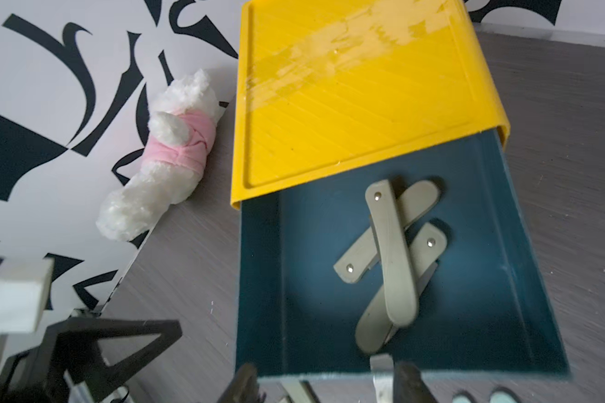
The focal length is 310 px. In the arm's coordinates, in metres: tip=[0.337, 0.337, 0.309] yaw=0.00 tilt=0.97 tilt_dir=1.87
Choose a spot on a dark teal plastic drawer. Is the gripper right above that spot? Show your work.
Dark teal plastic drawer: at (301, 304)
Spot straight below the gripper: (443, 364)
Offset right in the image ~ -0.082 m
Offset up in the image ~ 0.041 m
Image right, in the arm's axes = (cos(yaw), sin(yaw)) = (cos(0.00), sin(0.00)) = (1.000, 0.000)
Image up, in the arm's axes = (-sin(yaw), cos(yaw)) = (0.000, 1.000)
Move = offset right * image right + offset up * image up = -0.082 * (1.000, 0.000) + 0.041 * (0.000, 1.000) = (-0.082, 0.041) m
Target = tip + move = (0.337, 0.337) + (-0.082, 0.041) = (0.255, 0.378) m
Distance to move = sqrt((-0.082)**2 + 0.041**2) = 0.092 m
Lined up (within 0.02 m)? 0.092 >= 0.02, so no
